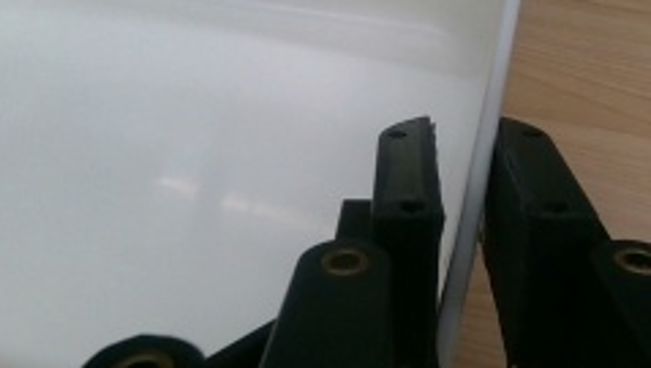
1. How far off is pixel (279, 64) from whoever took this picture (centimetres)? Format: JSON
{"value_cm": 22.9}
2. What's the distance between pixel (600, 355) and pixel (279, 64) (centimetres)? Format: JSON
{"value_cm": 18.3}
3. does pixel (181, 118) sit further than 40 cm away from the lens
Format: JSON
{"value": false}
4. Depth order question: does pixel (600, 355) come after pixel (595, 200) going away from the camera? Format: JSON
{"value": false}
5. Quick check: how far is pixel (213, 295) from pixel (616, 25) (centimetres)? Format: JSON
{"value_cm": 17.7}
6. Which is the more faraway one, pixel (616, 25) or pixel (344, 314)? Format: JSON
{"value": "pixel (616, 25)"}
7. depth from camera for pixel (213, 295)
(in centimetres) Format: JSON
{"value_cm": 19.2}
